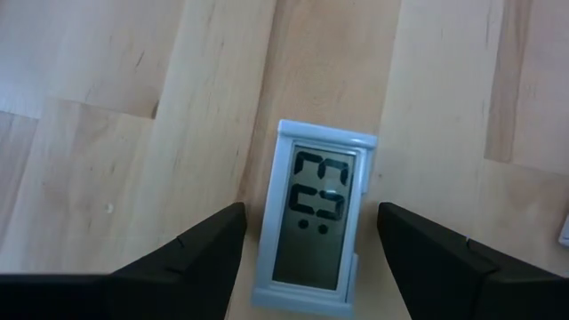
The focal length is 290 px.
end effector lateral offset to the small grey digital clock at <310, 221>: Left: 0.2 cm.
